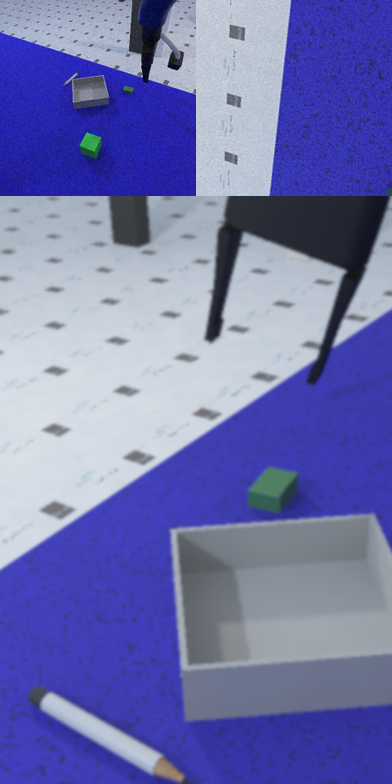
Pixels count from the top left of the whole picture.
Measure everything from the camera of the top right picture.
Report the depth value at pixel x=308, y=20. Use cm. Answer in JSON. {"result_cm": 16.2}
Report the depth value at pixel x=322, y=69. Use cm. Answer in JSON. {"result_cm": 16.7}
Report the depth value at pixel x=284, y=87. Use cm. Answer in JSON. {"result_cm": 18.3}
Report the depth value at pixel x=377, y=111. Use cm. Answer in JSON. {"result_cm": 15.7}
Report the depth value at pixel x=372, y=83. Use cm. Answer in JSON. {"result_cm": 15.4}
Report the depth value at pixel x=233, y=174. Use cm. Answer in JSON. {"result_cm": 111.6}
